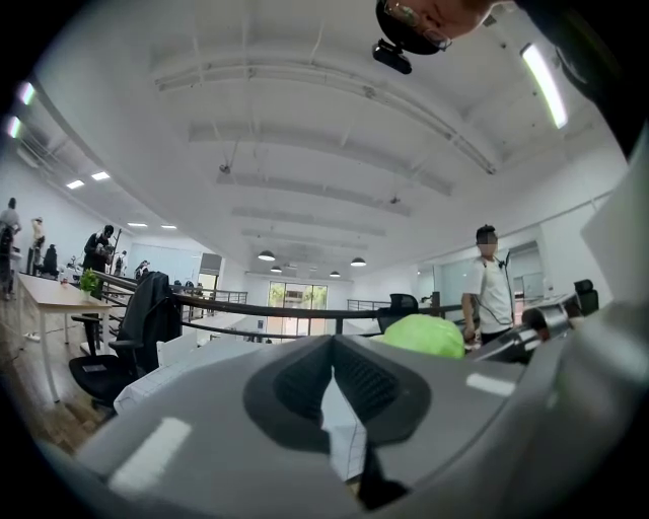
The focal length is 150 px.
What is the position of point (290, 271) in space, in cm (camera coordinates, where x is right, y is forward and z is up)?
(-156.2, 631.1, -46.2)

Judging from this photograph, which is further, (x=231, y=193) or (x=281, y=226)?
(x=281, y=226)

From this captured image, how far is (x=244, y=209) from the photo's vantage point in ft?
13.507

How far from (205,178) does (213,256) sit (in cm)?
302.8

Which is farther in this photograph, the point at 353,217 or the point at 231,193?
the point at 353,217

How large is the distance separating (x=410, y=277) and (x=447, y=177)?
313.0 cm

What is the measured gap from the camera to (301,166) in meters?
2.814

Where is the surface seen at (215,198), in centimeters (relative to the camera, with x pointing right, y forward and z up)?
(-298.0, 337.4, 165.3)

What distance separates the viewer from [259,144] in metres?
2.214

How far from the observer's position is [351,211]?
13.691 feet

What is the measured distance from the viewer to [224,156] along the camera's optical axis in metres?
2.182

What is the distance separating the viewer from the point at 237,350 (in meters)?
0.793

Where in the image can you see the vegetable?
(424,336)

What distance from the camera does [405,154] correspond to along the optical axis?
89.51 inches

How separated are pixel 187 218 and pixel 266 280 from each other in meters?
4.026

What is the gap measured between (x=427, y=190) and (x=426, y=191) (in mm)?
42

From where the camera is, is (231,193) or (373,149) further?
(231,193)

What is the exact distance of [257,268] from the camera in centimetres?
605.3
